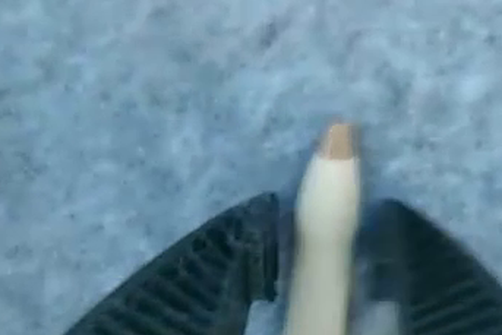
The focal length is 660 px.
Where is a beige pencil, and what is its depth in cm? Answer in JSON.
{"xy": [330, 192], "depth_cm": 10.9}
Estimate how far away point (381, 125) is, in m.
0.116
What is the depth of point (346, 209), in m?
0.110
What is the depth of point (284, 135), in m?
0.120
